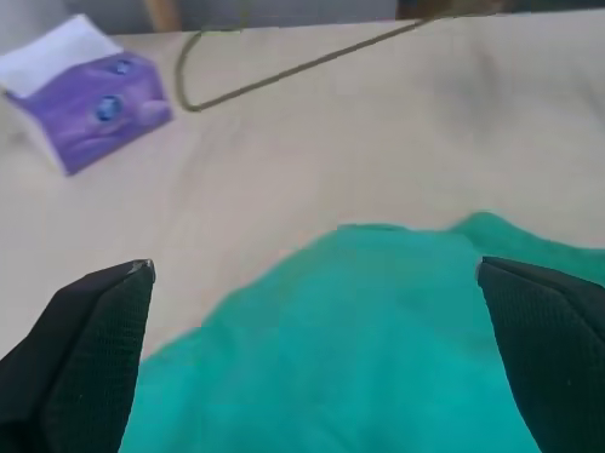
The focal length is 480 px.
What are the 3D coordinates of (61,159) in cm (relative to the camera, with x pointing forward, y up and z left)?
(40.4, 5.9, 20.9)

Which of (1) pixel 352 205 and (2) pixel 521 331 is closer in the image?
(2) pixel 521 331

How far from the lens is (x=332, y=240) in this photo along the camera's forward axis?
0.871 ft

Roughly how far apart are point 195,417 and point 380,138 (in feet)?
0.889

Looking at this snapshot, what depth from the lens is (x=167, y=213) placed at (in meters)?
0.360

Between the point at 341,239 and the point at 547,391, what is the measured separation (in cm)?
18.7

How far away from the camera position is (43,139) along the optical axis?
40.3 centimetres

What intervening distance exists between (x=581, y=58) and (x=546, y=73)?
44mm

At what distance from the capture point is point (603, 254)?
25.2 centimetres

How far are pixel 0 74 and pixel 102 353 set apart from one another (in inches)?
17.27

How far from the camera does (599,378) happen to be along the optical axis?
0.068 meters

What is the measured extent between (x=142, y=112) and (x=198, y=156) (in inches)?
3.20

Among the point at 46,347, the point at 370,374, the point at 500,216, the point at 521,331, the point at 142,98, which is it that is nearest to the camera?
the point at 46,347

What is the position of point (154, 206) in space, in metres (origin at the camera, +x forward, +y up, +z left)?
(0.369, 0.016, 0.115)

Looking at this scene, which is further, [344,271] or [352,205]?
[352,205]

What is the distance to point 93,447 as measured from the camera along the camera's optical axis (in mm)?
68

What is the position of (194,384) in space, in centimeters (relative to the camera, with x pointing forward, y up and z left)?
(22.4, -7.5, 5.1)

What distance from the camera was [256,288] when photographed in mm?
256

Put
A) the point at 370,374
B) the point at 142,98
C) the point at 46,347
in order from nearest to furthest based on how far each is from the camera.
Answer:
the point at 46,347 → the point at 370,374 → the point at 142,98

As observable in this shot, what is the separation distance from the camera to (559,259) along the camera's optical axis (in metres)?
0.253

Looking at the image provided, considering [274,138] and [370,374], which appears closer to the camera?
[370,374]

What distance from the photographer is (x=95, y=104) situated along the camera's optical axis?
411 mm

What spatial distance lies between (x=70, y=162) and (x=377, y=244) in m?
0.294
